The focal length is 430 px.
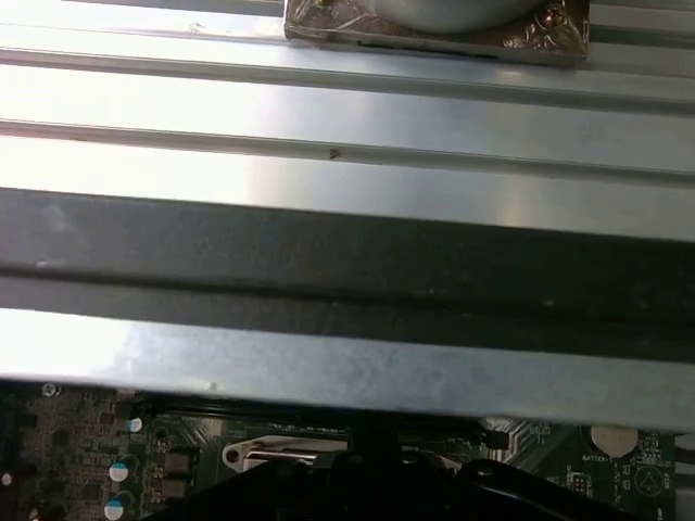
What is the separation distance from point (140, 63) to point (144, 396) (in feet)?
0.56

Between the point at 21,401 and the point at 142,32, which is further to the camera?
the point at 142,32

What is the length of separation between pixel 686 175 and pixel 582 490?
0.17 m

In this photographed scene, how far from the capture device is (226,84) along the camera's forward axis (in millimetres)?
226

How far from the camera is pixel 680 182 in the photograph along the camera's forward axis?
22.3 centimetres

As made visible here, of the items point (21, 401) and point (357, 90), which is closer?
point (21, 401)

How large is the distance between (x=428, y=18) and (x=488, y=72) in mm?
42

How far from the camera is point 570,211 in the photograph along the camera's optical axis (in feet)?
0.70

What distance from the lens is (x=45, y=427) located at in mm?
184

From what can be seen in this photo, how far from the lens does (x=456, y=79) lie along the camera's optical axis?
227 millimetres

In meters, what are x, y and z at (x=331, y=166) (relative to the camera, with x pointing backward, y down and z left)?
(-0.222, -0.051, 0.007)

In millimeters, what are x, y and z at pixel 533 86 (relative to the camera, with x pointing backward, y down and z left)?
(-228, -95, -101)

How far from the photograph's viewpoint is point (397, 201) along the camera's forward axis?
0.22 meters

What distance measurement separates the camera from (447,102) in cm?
22.6

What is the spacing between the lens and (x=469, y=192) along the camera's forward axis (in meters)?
0.22

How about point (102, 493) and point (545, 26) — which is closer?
point (102, 493)

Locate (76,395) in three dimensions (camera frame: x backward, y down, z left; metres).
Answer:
(-0.185, 0.057, 0.117)

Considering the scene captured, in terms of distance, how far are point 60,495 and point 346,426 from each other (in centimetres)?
12.5

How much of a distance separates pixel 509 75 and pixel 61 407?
0.27 metres

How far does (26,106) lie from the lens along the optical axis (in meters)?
0.22
